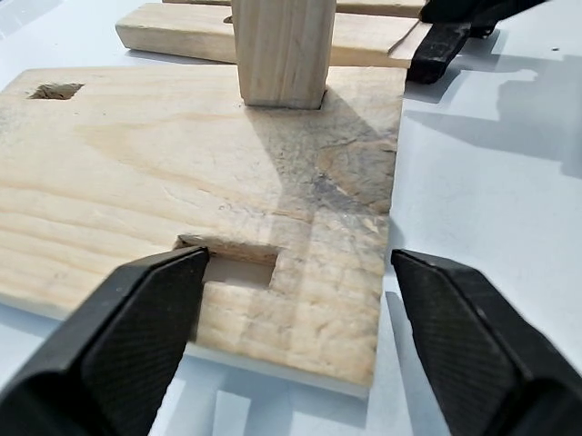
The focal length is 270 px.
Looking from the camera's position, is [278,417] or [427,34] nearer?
[278,417]

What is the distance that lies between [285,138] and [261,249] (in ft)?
0.17

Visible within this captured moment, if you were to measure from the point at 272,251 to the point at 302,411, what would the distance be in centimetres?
5.5

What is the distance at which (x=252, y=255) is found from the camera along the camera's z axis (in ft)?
0.31

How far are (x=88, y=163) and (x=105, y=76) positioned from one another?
7.5cm

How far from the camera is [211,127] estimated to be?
0.12 meters

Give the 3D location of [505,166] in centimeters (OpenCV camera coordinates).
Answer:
(11.3, -3.8, 14.9)

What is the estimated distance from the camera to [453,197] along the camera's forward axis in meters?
0.14

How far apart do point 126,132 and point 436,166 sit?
0.16m

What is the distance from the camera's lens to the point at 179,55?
9.47 inches

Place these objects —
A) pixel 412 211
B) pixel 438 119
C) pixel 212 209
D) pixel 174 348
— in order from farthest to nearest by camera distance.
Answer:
pixel 438 119, pixel 412 211, pixel 212 209, pixel 174 348

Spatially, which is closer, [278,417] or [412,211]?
[278,417]

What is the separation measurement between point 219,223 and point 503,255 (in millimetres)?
122

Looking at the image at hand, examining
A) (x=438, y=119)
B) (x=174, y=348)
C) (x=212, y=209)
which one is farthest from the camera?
(x=438, y=119)

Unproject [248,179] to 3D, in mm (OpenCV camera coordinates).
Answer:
(-18, -22, 106)

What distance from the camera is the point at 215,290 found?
8.8 centimetres

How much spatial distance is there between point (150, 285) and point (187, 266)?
0.055ft

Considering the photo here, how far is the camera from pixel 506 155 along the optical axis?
15.4 centimetres

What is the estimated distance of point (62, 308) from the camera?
0.09 meters

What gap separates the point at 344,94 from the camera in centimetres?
12.8

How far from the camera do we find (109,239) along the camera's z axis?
96mm

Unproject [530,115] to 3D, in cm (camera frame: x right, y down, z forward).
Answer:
(14.5, -7.5, 17.0)

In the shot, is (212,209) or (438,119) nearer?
(212,209)
